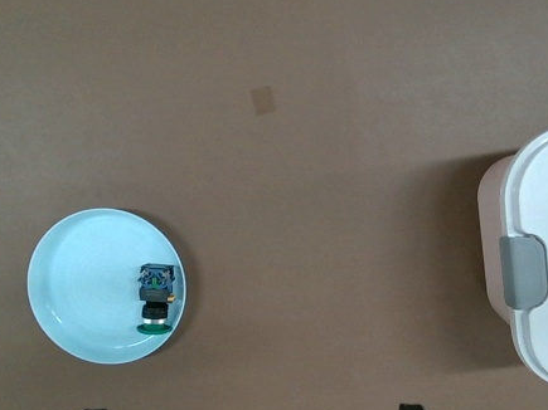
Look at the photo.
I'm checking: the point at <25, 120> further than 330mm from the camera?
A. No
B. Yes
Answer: B
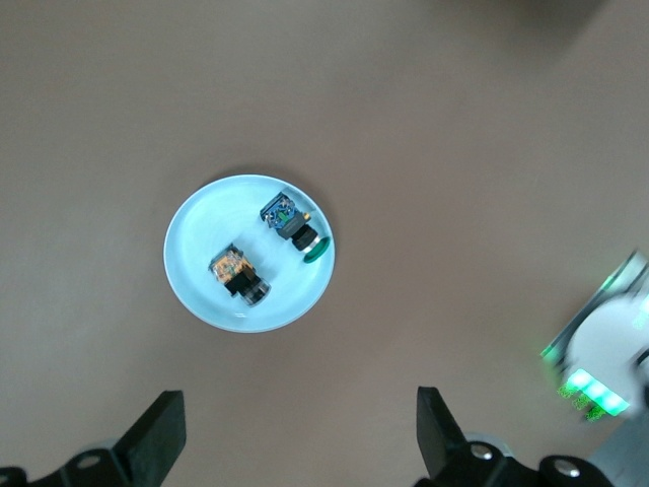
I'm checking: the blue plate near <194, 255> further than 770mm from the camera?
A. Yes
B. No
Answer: B
